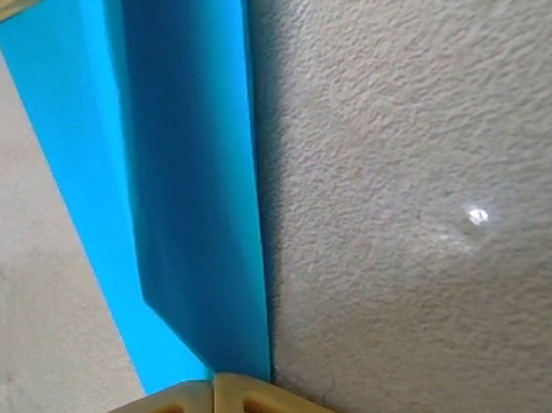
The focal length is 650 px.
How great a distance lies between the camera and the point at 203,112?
82 millimetres

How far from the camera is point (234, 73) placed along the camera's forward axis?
0.251 feet

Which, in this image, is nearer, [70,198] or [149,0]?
[149,0]

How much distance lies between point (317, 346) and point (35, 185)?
94mm

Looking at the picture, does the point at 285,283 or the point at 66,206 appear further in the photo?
the point at 66,206

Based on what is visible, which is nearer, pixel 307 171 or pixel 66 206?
pixel 307 171

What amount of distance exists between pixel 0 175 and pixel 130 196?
0.093m

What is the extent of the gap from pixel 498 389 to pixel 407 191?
2.0 cm

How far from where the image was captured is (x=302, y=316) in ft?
0.273

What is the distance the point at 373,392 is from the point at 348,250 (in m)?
0.017

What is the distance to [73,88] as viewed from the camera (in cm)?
11.6

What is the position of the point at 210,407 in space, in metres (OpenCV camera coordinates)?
(-0.008, 0.025, 0.082)

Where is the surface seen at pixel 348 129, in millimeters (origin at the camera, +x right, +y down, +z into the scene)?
(8, -8, 70)

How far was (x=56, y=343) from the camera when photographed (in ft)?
0.537

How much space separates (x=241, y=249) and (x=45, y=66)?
6.5 cm

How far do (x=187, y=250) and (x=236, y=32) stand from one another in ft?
0.108

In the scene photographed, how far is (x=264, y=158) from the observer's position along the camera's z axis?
0.082 meters

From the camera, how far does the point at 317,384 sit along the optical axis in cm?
8.4

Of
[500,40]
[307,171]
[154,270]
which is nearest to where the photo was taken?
[500,40]

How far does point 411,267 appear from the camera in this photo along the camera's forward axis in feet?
0.223

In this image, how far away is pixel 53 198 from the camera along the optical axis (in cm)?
14.2

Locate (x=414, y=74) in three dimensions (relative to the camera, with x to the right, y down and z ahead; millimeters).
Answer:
(13, -12, 62)

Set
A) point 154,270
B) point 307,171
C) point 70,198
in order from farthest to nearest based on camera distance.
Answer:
point 70,198 → point 154,270 → point 307,171
